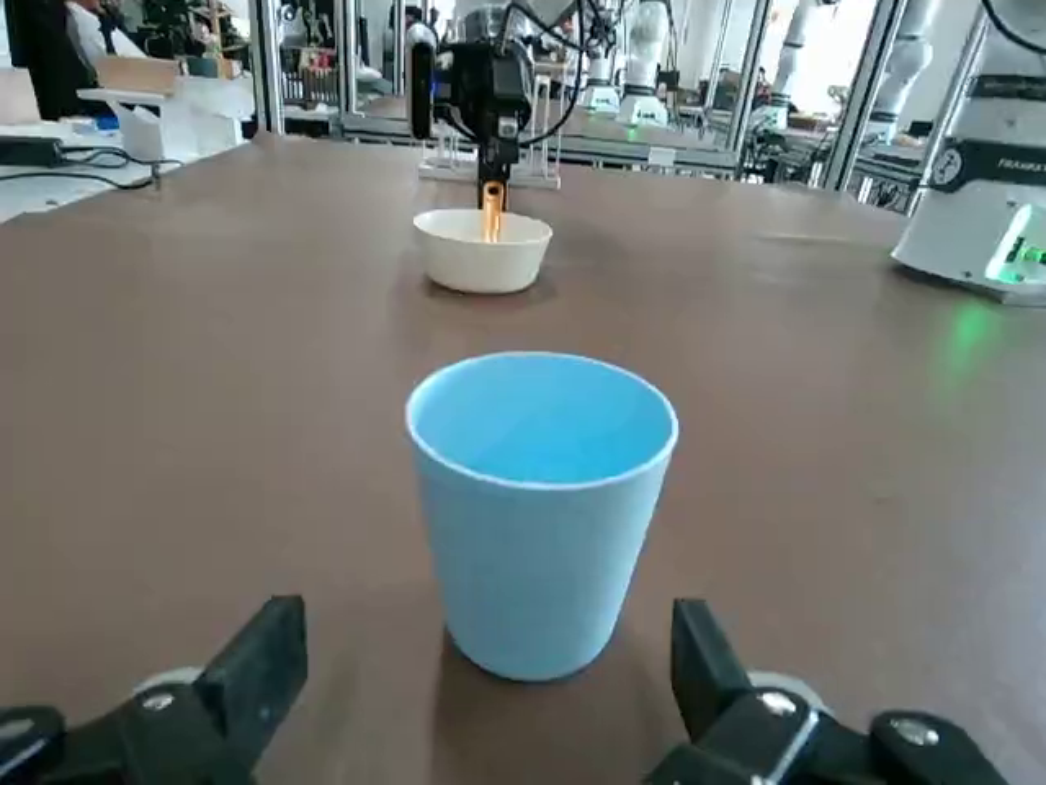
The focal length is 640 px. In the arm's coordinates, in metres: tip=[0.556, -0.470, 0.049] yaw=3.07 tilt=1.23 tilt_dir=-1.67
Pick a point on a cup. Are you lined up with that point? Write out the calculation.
Cup: at (543, 533)
Where the gripper would land if lowered vertically: (482, 738)
Gap right in the picture ≈ 0.010 m
Gap up in the picture ≈ 0.009 m
Picture right, in the arm's axes = (cos(yaw), sin(yaw)) = (cos(3.07), sin(3.07)) = (-0.997, 0.072)
Picture up, in the arm's axes = (-sin(yaw), cos(yaw)) = (-0.072, -0.997)
Move = gap right × picture right + gap up × picture up = 0.010 × (-0.997, 0.072) + 0.009 × (-0.072, -0.997) = (-0.011, -0.008) m
Target = tip + move = (0.556, -0.470) + (-0.011, -0.008) = (0.545, -0.478) m
Length of the move = √((-0.011)² + (-0.008)²) = 0.014 m
Lined up (within 0.02 m)? 0.014 < 0.02, so yes
